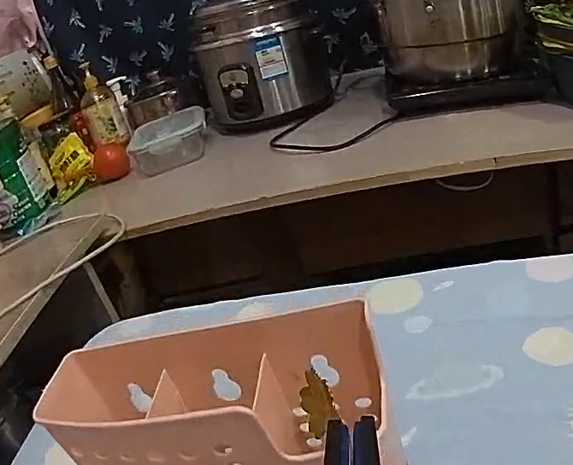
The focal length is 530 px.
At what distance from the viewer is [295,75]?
3.122 feet

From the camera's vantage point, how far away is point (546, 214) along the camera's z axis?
0.783 m

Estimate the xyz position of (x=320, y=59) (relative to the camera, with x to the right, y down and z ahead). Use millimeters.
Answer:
(58, -334, 982)

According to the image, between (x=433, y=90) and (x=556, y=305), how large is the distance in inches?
20.21

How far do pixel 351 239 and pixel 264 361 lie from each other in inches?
22.62

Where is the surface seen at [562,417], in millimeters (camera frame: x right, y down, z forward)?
(185, 122, 307)

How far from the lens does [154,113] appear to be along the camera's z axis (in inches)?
44.79

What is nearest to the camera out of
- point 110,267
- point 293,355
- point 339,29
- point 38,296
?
point 293,355

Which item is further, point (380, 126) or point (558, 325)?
point (380, 126)

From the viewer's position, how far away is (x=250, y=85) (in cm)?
93.7

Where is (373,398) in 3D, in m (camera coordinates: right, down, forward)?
(0.046, 0.089, 0.274)

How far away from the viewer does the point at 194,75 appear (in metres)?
1.291

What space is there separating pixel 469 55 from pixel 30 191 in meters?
0.787

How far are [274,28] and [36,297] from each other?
23.95 inches

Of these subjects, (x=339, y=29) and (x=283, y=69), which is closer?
(x=283, y=69)

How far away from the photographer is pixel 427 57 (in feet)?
2.669

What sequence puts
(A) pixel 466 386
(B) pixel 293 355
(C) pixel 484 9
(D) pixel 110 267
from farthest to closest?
(D) pixel 110 267, (C) pixel 484 9, (A) pixel 466 386, (B) pixel 293 355

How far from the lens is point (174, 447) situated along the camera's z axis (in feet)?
0.762

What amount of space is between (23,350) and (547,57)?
919 mm

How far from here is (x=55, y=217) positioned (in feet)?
3.056

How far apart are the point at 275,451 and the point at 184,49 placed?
119.3cm

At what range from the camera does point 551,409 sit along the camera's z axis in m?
0.316

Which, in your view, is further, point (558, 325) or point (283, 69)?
point (283, 69)
